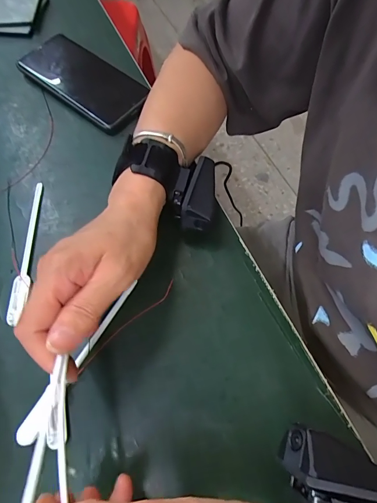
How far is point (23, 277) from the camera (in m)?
0.312
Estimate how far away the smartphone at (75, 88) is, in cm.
40.4
